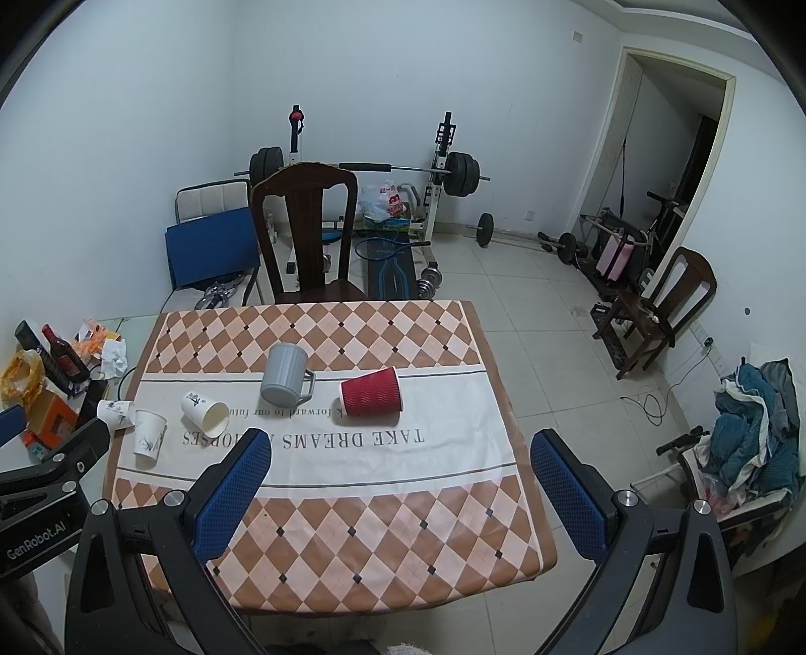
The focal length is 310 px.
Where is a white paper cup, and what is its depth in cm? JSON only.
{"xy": [211, 414], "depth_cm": 48.4}
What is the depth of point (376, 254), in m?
1.918
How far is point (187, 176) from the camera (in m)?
1.130
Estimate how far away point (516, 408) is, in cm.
146.3
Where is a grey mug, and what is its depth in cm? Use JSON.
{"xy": [283, 376], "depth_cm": 53.6}
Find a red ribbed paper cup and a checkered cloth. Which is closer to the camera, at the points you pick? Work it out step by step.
Red ribbed paper cup: at (371, 394), depth ≈ 53.9 cm
Checkered cloth: at (376, 553), depth ≈ 41.2 cm
Compare the depths: 41.2 < 53.9
Answer: checkered cloth
